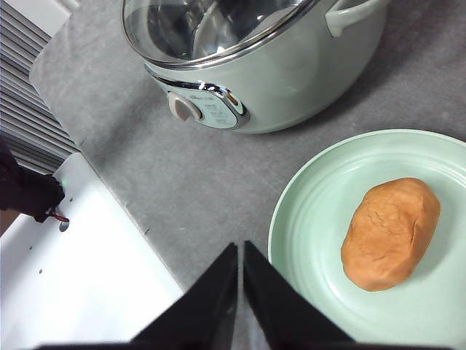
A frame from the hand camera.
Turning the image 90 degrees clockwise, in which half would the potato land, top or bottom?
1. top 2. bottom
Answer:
2. bottom
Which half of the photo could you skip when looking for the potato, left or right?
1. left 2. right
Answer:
1. left
